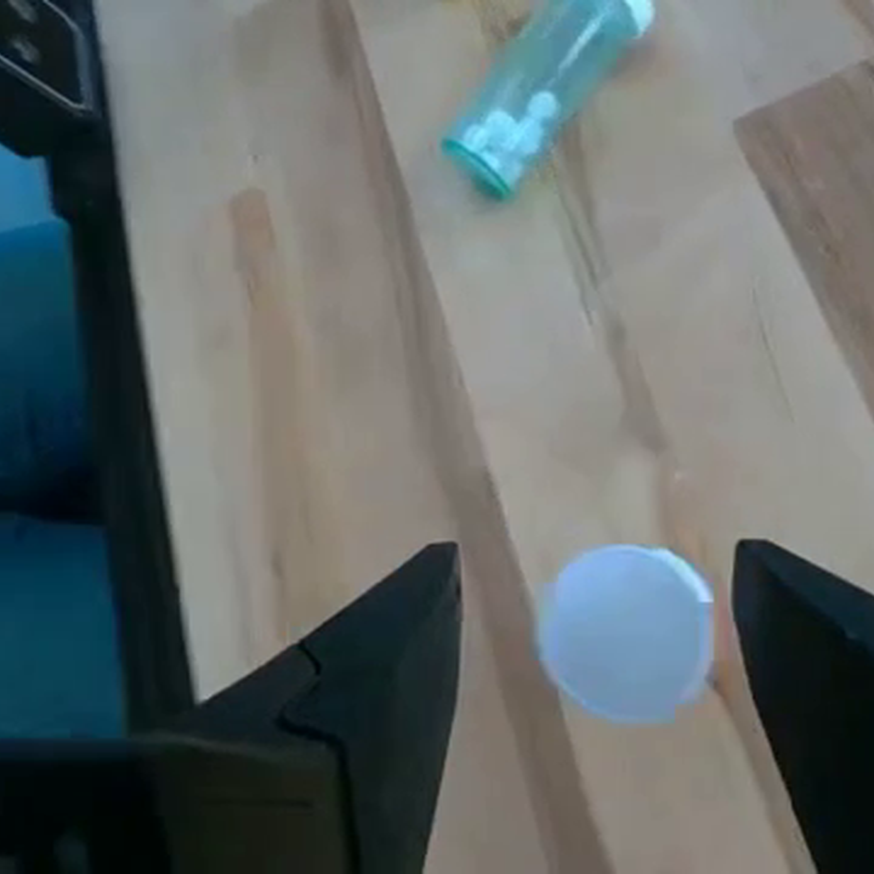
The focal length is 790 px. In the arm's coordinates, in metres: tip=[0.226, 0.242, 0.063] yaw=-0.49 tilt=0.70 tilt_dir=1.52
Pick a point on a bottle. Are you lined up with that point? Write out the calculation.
Bottle: at (554, 61)
Spot straight below the gripper: (692, 600)
Gap right in the picture ≈ -0.028 m
Gap up in the picture ≈ 0.139 m
Picture right, in the arm's axes = (cos(yaw), sin(yaw)) = (cos(-0.49), sin(-0.49)) = (0.882, -0.471)
Picture up, in the arm's axes = (-sin(yaw), cos(yaw)) = (0.471, 0.882)
Move = gap right * picture right + gap up * picture up = -0.028 * (0.882, -0.471) + 0.139 * (0.471, 0.882) = (0.041, 0.136) m
Target = tip + move = (0.226, 0.242) + (0.041, 0.136) = (0.267, 0.378) m
Length of the move = sqrt(0.041^2 + 0.136^2) = 0.142 m
Lined up (within 0.02 m)? 0.142 >= 0.02, so no
